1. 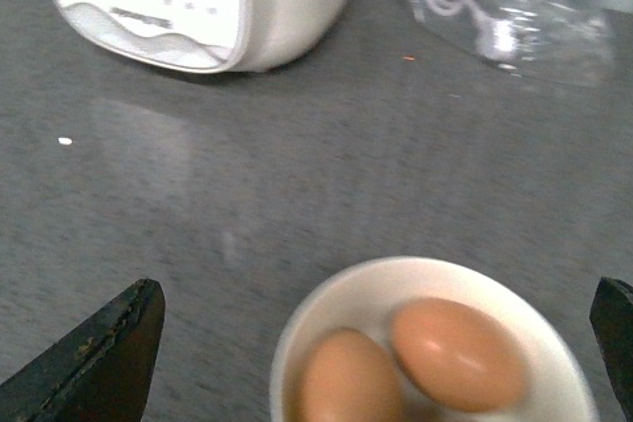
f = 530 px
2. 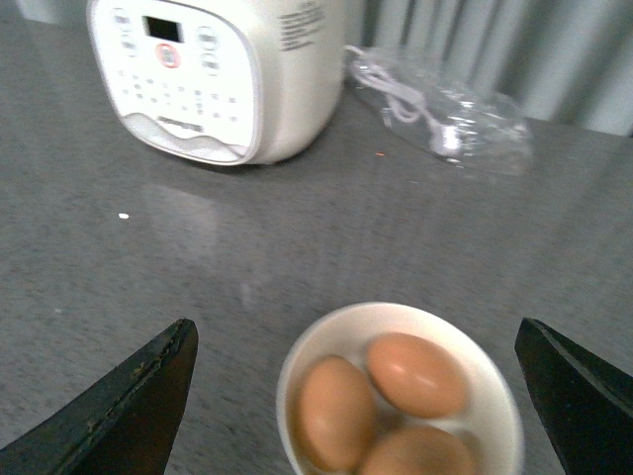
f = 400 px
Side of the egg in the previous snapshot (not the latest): right.
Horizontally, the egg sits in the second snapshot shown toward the right.
